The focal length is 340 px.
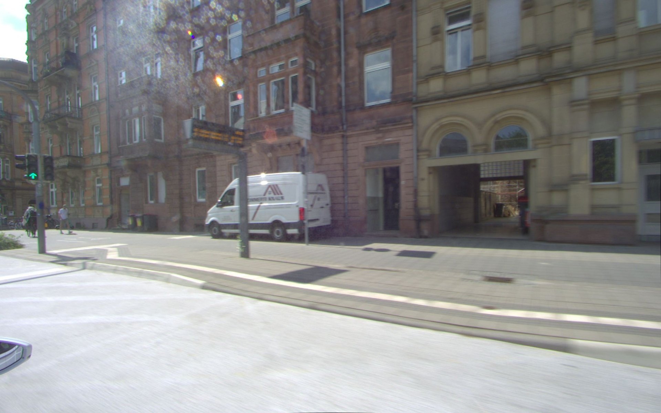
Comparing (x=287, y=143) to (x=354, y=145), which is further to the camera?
(x=287, y=143)

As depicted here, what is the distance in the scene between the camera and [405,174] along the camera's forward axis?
1282 centimetres

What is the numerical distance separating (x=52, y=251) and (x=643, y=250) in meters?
17.8

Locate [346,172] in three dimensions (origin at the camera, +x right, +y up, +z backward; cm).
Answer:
(64, 162, -1404)

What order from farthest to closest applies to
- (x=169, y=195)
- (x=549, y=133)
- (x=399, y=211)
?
(x=169, y=195), (x=399, y=211), (x=549, y=133)

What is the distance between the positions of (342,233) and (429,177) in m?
4.06

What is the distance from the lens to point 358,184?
45.4 feet

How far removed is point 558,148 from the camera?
33.1 feet

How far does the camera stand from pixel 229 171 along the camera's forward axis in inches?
706

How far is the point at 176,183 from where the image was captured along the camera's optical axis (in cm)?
1995

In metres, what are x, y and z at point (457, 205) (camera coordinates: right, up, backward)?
(6.59, 0.35, -17.58)

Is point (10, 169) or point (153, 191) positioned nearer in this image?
point (153, 191)

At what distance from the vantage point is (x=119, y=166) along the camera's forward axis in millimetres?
23315

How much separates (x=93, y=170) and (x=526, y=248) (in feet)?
93.8

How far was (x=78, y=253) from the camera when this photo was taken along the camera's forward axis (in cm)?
1091

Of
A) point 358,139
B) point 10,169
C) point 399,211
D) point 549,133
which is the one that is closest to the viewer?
point 549,133

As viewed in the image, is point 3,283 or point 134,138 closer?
point 3,283

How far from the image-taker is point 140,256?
358 inches

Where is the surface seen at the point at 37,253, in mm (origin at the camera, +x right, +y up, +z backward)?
(-9662, -1283, -11134)

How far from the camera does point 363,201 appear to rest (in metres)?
13.8

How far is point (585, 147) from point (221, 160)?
51.5 feet

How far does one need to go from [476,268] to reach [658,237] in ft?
22.1

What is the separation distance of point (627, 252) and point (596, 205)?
1.63 m
